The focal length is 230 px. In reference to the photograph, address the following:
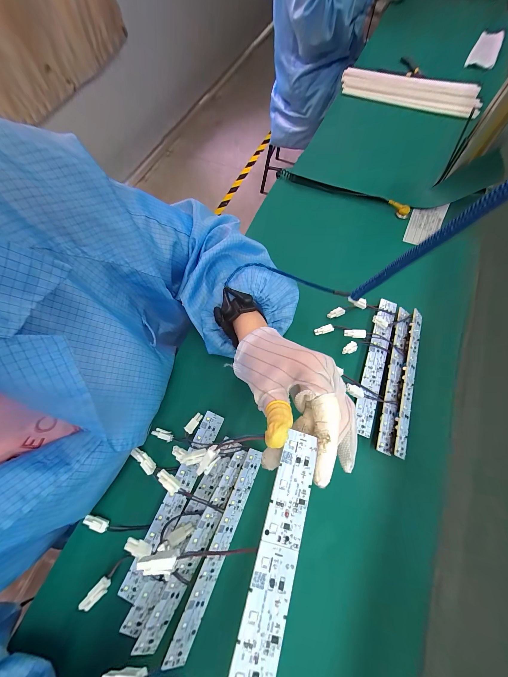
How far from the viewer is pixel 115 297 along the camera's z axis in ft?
0.77

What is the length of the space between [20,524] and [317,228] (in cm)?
60.3

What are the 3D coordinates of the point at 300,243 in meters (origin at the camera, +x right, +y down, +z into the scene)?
(0.115, -0.234, 0.558)

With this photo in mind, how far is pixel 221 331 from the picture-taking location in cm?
28.4

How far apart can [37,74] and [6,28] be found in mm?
124

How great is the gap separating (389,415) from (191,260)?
31.8 cm

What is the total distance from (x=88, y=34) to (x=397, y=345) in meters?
2.03

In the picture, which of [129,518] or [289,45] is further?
[289,45]

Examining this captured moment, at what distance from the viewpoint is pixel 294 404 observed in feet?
0.59

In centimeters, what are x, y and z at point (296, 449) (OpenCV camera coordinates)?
(2.8, 7.4, 15.2)

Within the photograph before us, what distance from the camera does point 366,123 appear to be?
0.62 m

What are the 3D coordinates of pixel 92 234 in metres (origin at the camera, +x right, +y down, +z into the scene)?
(-0.136, -0.088, 0.192)

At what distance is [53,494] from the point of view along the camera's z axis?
17.9 cm

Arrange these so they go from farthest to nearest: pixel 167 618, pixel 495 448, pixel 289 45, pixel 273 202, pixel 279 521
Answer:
pixel 289 45 > pixel 273 202 > pixel 495 448 > pixel 167 618 > pixel 279 521

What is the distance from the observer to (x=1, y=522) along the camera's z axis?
0.507 ft

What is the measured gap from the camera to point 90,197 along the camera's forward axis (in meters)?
0.18

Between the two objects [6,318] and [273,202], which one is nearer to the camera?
[6,318]

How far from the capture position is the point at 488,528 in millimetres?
248

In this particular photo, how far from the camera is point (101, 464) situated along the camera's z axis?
0.685 feet

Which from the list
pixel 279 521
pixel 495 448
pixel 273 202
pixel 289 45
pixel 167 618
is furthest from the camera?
pixel 289 45

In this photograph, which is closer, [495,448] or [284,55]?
[495,448]

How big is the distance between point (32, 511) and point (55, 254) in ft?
0.64

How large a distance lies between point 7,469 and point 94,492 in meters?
0.08
